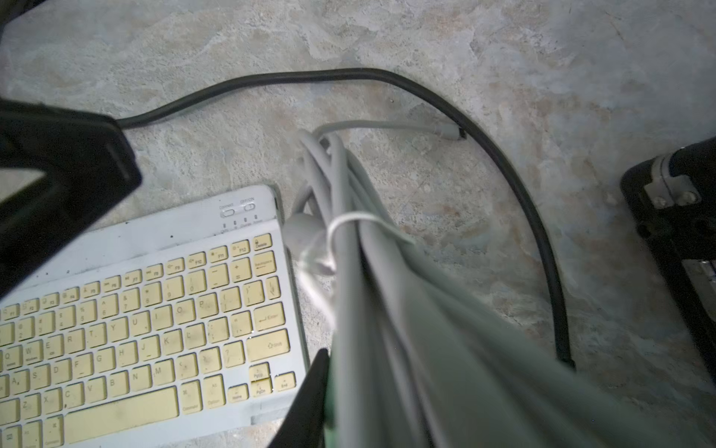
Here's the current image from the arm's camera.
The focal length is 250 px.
The worktop @ <503, 58> lies at roughly 19 cm from the camera.
Point <427, 102> is at a depth of 19 cm.
Point <166, 386> lies at roughly 17 cm from the camera.
In camera coordinates, point <328, 406> has a depth of 7 cm.
The actual distance between point <602, 97> and the worktop @ <503, 58> is close to 7 cm.
Measured from the camera, point <549, 45> is 19 cm away.
In camera coordinates, point <223, 287> has a depth of 18 cm.
